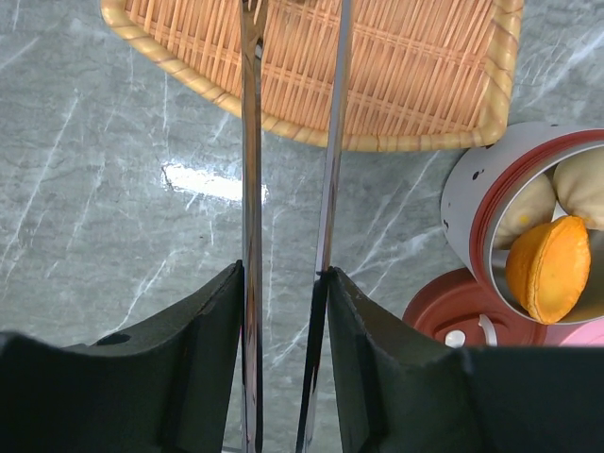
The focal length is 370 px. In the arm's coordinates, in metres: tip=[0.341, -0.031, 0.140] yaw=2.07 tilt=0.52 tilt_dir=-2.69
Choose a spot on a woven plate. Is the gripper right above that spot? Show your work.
Woven plate: at (435, 60)
Where the gripper would land: (289, 190)
Gap right in the picture ≈ 0.089 m
Gap up in the picture ≈ 0.087 m
Picture right, in the arm's axes = (cos(yaw), sin(yaw)) = (cos(2.07), sin(2.07)) = (-0.479, 0.878)
Picture up, in the arm's axes = (-sin(yaw), cos(yaw)) = (-0.878, -0.479)
Move = gap right × picture right + gap up × picture up = 0.089 × (-0.479, 0.878) + 0.087 × (-0.878, -0.479) = (-0.119, 0.036) m
Goal = tip + move = (0.341, -0.031) + (-0.119, 0.036) = (0.222, 0.005) m
Length of the move = √((-0.119)² + 0.036²) = 0.124 m
Lined up (within 0.02 m)? 0.124 ≥ 0.02, so no
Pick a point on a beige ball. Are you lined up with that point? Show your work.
Beige ball: at (531, 208)
Where the gripper would land: (289, 190)
Gap right in the picture ≈ 0.147 m
Gap up in the picture ≈ 0.005 m, after correcting for the viewing angle (in raw pixels, the point is below the landing spot)
Picture right, in the arm's axes = (cos(yaw), sin(yaw)) = (cos(2.07), sin(2.07)) = (-0.479, 0.878)
Picture up, in the arm's axes = (-sin(yaw), cos(yaw)) = (-0.878, -0.479)
Move = gap right × picture right + gap up × picture up = 0.147 × (-0.479, 0.878) + 0.005 × (-0.878, -0.479) = (-0.075, 0.127) m
Goal = tip + move = (0.341, -0.031) + (-0.075, 0.127) = (0.266, 0.096) m
Length of the move = √((-0.075)² + 0.127²) = 0.147 m
Lined up (within 0.02 m)? 0.147 ≥ 0.02, so no
